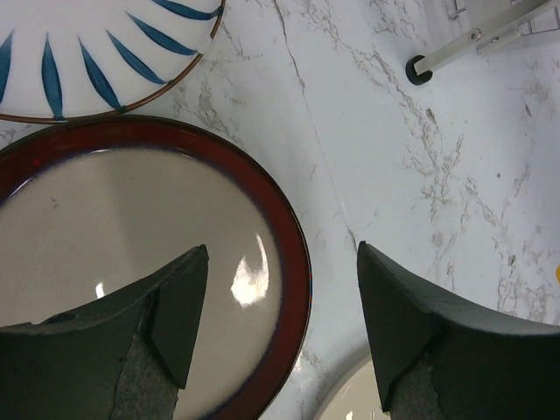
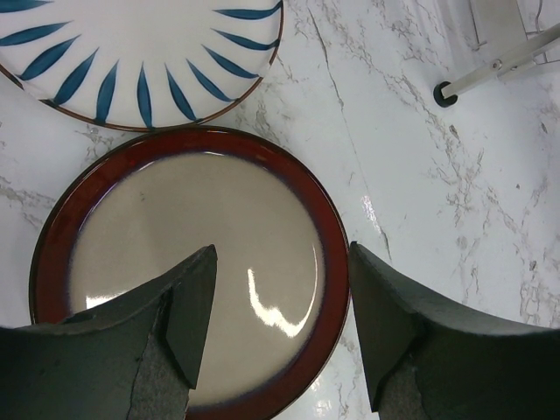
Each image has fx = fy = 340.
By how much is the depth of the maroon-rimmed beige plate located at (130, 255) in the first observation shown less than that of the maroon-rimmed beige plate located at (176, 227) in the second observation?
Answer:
3.1 centimeters
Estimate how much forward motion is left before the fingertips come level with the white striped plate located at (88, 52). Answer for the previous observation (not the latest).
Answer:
about 11.1 centimeters
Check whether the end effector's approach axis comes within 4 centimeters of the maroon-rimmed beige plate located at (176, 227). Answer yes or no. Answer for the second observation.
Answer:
no
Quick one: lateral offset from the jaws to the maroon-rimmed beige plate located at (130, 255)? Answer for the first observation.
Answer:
left by 8.9 centimeters
